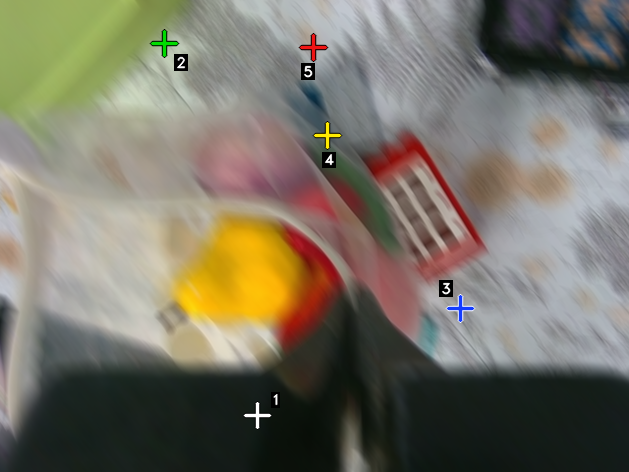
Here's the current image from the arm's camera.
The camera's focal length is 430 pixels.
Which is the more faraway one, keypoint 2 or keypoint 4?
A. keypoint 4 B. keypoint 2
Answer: B. keypoint 2
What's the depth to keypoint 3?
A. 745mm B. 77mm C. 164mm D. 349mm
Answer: D. 349mm
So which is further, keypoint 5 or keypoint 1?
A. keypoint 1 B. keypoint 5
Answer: B. keypoint 5
